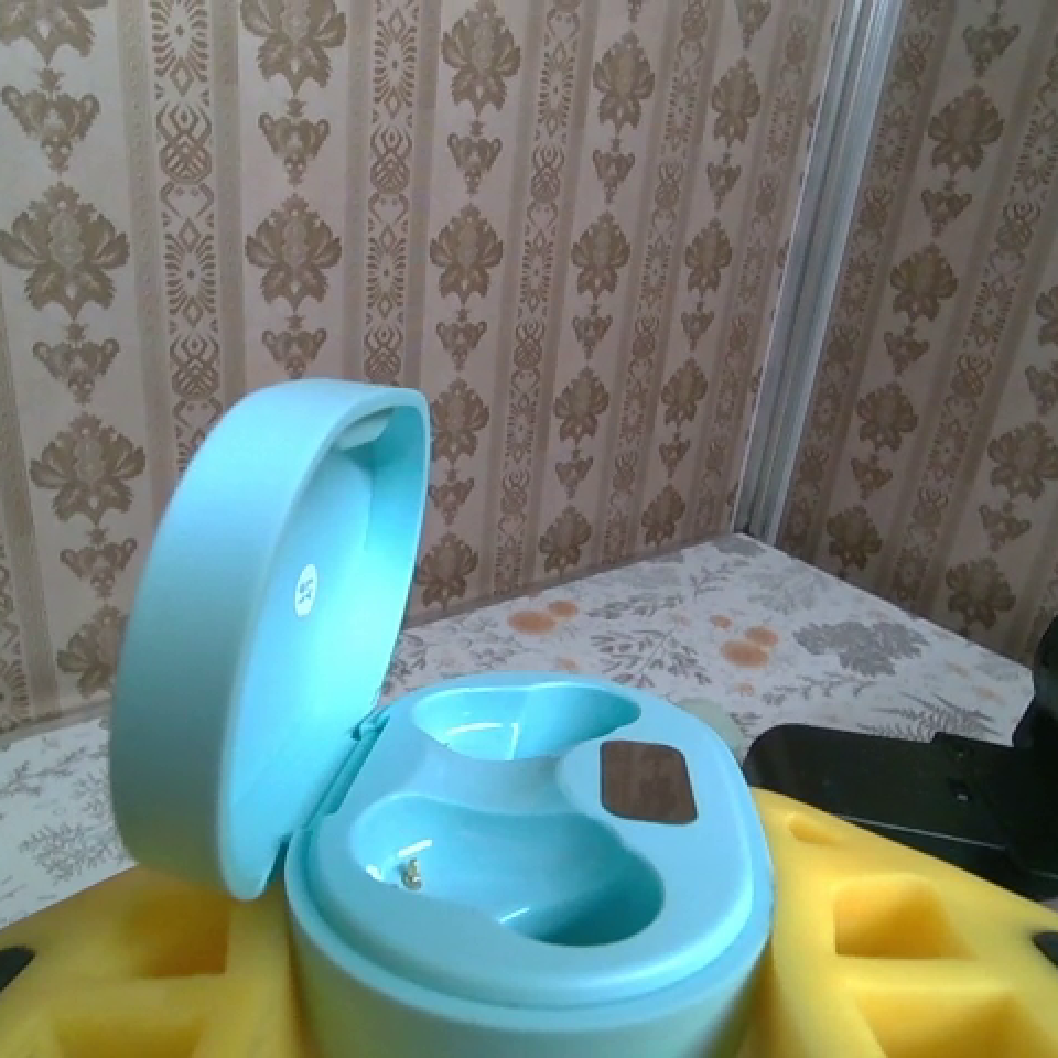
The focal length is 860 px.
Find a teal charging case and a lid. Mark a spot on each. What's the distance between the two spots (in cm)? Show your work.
Teal charging case: pixel (521, 858), depth ~ 7.2 cm
Lid: pixel (276, 666), depth ~ 7.7 cm
Offset in the image plane ~ 2.7 cm
Depth offset = 7.7 - 7.2 = 0.5 cm
Distance = sqrt(offset in the image plane**2 + depth offset**2) = sqrt(2.7**2 + 0.5**2) = 2.7 cm
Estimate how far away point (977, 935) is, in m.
0.064
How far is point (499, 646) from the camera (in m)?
0.700
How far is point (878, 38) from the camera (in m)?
0.807
